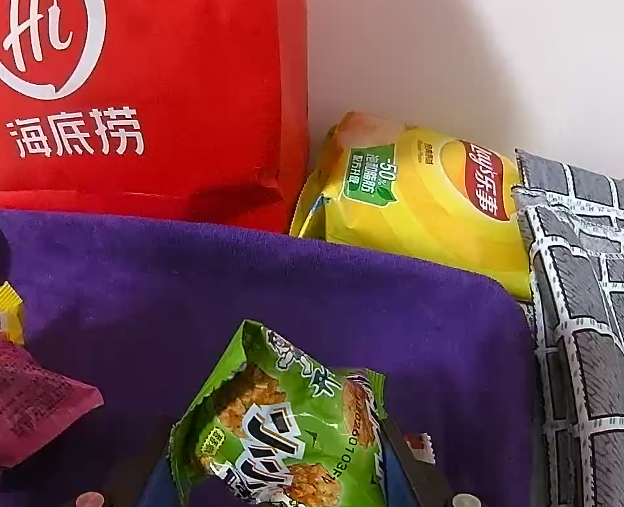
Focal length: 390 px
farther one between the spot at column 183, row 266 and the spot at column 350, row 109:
the spot at column 350, row 109
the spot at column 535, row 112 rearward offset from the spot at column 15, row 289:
2 inches
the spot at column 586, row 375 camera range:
5 inches
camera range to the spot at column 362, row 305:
8 inches
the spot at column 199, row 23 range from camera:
5 inches
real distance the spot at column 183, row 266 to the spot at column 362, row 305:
4 inches
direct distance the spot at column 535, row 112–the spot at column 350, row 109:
6 inches
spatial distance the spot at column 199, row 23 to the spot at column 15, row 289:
8 inches
